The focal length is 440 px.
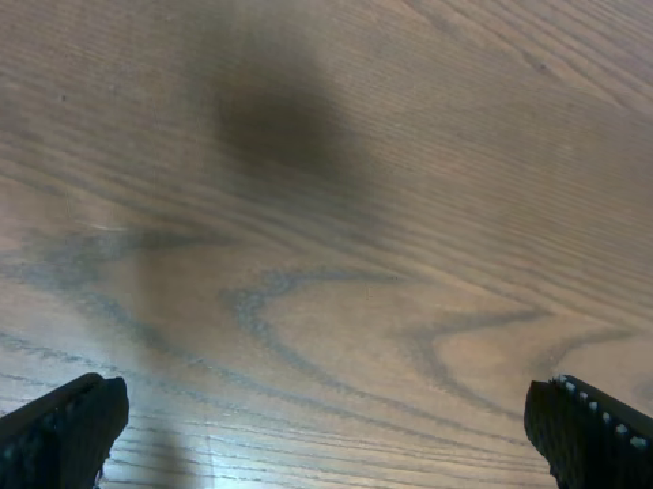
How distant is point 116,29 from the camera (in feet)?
0.798

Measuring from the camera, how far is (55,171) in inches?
8.83

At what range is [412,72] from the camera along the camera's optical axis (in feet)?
0.979

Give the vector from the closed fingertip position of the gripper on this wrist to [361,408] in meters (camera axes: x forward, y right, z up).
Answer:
(0.160, 0.020, -0.061)

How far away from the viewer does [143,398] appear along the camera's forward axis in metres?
0.222

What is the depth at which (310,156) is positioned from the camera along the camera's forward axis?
0.877 feet

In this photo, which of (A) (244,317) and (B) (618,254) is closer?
(A) (244,317)

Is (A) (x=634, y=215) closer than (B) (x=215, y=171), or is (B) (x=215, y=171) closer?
(B) (x=215, y=171)

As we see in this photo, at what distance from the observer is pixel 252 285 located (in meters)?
0.246

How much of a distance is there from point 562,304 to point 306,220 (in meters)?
0.194

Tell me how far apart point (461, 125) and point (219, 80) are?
0.163 meters

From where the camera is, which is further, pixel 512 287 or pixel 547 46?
pixel 547 46

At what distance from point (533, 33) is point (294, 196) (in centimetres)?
23.7

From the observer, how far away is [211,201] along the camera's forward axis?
24.6cm

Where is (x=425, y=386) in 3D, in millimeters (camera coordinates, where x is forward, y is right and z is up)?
(269, 60, -87)

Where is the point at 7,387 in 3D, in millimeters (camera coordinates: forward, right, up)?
(206, -149, -67)

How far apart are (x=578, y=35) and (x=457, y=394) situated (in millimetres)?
300

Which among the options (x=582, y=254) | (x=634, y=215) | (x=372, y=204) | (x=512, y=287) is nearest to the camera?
(x=372, y=204)

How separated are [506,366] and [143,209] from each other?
243 millimetres

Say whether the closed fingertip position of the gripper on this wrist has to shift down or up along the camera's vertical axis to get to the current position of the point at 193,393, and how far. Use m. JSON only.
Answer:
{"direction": "down", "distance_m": 0.044}

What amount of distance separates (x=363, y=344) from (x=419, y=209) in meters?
0.093

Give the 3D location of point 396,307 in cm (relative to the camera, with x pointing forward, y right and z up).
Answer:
(27.1, 4.3, -3.9)

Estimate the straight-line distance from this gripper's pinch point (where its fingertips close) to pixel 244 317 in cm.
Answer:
15.4

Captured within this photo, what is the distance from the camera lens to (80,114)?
231mm

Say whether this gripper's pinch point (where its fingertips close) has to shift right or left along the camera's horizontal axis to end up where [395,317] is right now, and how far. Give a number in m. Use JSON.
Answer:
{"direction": "right", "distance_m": 0.042}

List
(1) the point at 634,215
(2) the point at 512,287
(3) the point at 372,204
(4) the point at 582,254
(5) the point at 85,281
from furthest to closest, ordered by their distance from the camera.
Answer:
(1) the point at 634,215 → (4) the point at 582,254 → (2) the point at 512,287 → (3) the point at 372,204 → (5) the point at 85,281

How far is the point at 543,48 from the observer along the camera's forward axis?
339 mm
